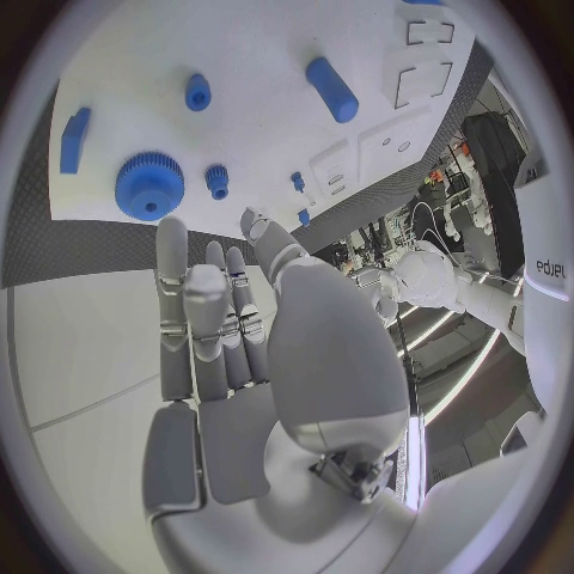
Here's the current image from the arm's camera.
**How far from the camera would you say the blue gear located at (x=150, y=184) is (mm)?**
approximately 91 mm

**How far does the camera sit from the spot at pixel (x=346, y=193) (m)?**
approximately 0.289 m

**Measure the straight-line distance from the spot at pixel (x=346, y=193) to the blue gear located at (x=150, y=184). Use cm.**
approximately 31.6 cm

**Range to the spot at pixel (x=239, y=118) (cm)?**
approximately 9.8 cm

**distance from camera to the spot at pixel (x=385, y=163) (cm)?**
approximately 21.7 cm

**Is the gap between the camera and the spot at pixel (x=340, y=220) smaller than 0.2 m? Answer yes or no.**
no

